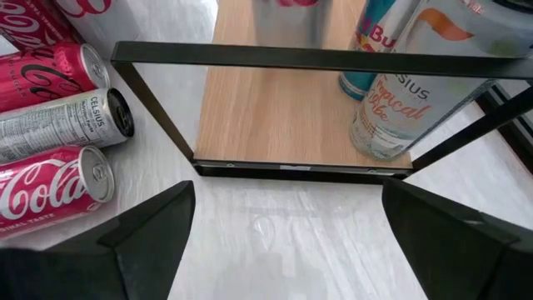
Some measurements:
**Is the red-and-white can near [56, 183] still farther away than 40 mm along the line the tool tip is pointing? True or false?**
True

**Tell me how far the end effector's fingertips are from the silver can near [102, 19]. Use mm. No need to be exact.**
300 mm

**Is the red-and-white can near [56, 183] right of the gripper or left of it?**
Left

